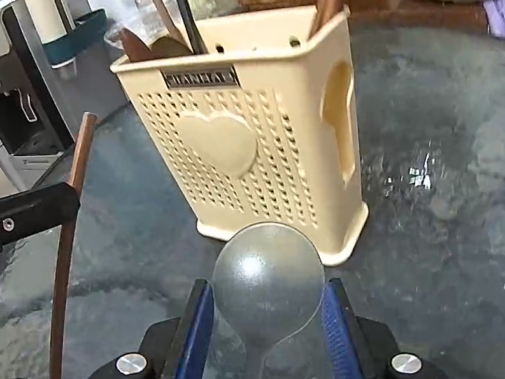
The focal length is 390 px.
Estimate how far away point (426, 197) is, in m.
0.294
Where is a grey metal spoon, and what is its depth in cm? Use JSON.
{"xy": [268, 281], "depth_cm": 12.1}
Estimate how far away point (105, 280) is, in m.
0.312
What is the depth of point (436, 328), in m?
0.210
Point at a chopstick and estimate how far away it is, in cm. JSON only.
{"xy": [62, 276], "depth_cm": 15.8}
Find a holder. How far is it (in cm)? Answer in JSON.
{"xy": [248, 134], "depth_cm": 21.6}
